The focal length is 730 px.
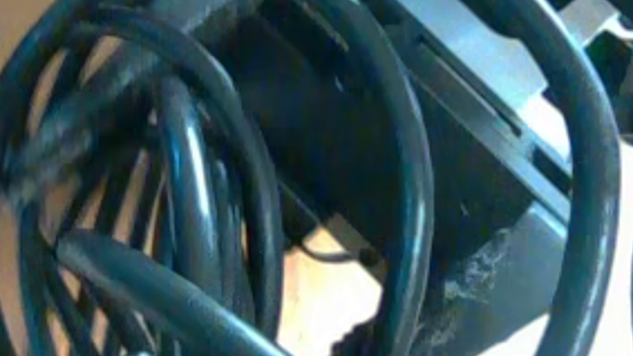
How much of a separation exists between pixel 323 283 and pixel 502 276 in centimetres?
61.8

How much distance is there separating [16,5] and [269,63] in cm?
75.0

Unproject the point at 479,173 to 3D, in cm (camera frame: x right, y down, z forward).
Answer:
(3.4, -0.1, 16.1)

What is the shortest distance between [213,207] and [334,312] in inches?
25.47

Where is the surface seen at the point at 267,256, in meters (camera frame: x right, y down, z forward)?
(-0.007, 0.011, 0.102)

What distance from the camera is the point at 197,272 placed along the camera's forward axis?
8.9 centimetres

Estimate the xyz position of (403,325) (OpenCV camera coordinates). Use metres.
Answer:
(0.012, 0.021, 0.108)

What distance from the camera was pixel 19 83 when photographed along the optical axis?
119 mm

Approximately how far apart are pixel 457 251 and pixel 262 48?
0.062m

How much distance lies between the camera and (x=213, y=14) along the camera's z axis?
147mm

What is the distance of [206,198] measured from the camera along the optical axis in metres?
0.093

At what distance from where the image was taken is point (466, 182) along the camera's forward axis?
16.2 centimetres

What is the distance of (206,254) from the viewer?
3.54 inches

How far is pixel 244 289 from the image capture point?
9.9cm

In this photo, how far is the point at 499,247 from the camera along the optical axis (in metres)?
0.155

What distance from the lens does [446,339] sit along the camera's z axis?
148mm

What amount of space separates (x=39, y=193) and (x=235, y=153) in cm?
4.5
